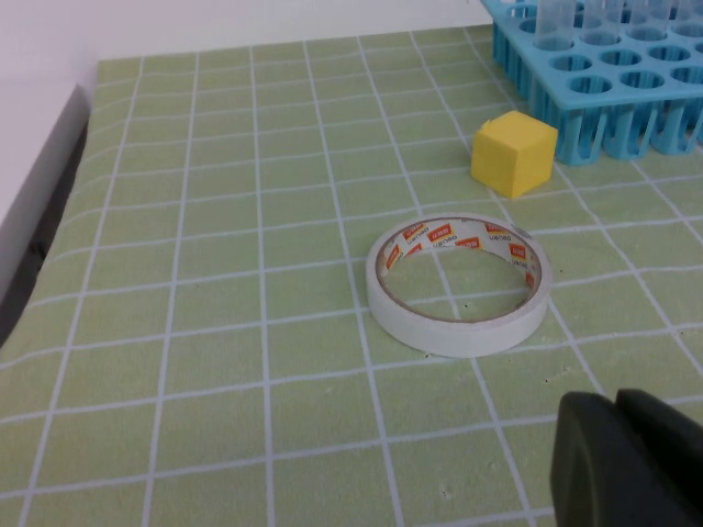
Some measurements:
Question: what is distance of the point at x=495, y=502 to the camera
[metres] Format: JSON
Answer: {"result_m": 0.273}

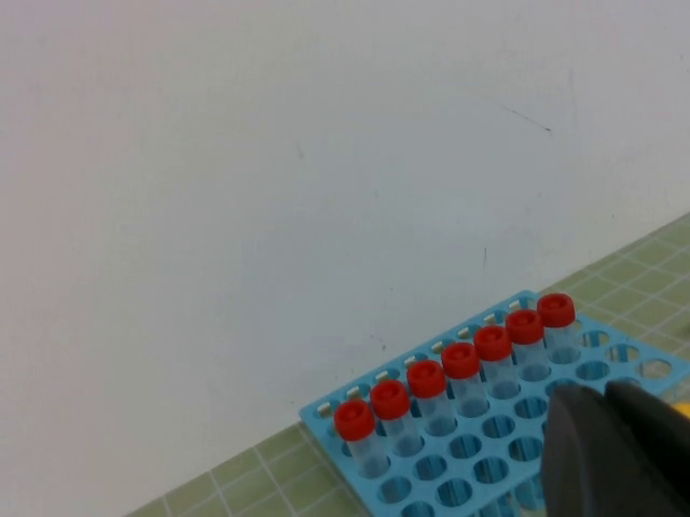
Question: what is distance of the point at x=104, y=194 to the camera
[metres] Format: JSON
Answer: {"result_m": 0.538}

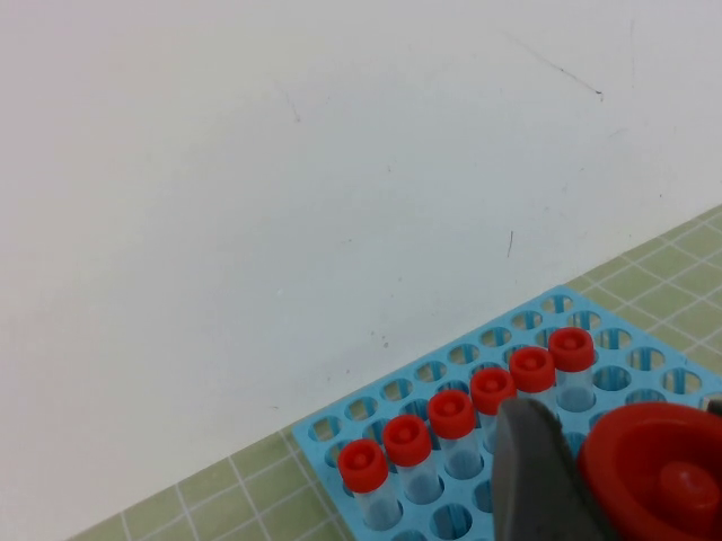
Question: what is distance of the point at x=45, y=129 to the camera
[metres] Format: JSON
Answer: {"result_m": 0.429}

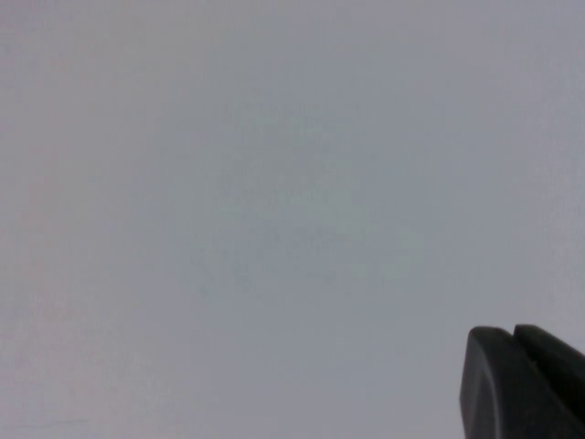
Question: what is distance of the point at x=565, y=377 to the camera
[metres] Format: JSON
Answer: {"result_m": 0.092}

